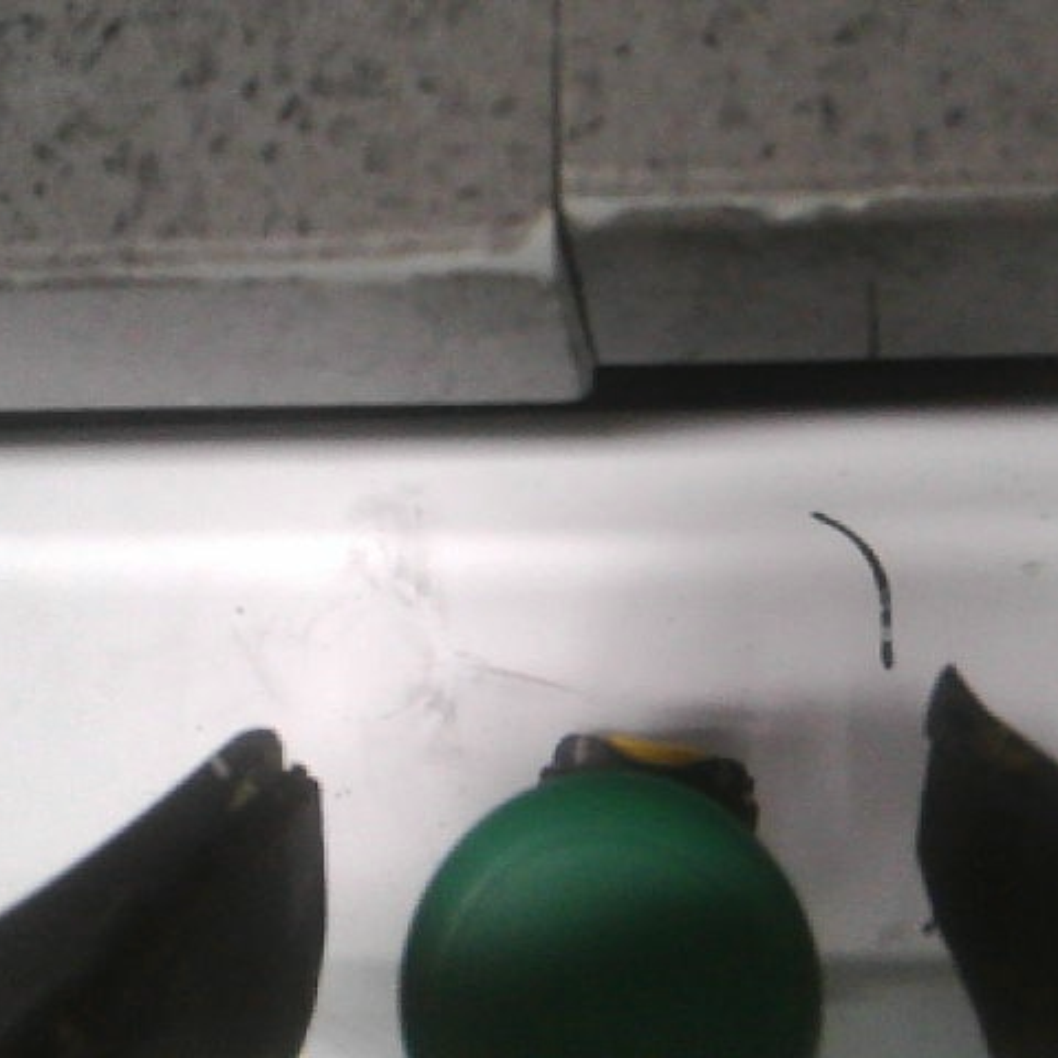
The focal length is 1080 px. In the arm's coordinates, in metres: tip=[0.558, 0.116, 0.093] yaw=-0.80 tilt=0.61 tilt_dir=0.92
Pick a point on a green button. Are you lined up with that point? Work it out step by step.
Green button: at (611, 940)
Going straight down, the gripper lands at: (620, 801)
Gap right in the image: about 0.001 m
Gap up in the image: about -0.012 m
Image right, in the arm's axes = (cos(yaw), sin(yaw)) = (cos(-0.80), sin(-0.80)) = (0.697, -0.717)
Image up, in the arm's axes = (-sin(yaw), cos(yaw)) = (0.717, 0.697)
Move = gap right * image right + gap up * image up = 0.001 * (0.697, -0.717) + (-0.012) * (0.717, 0.697) = (-0.008, -0.009) m
New position = tip + move = (0.558, 0.116) + (-0.008, -0.009) = (0.550, 0.107) m
Distance to move = sqrt((-0.008)^2 + (-0.009)^2) = 0.012 m
Lined up (within 0.02 m)? 0.012 < 0.02, so yes
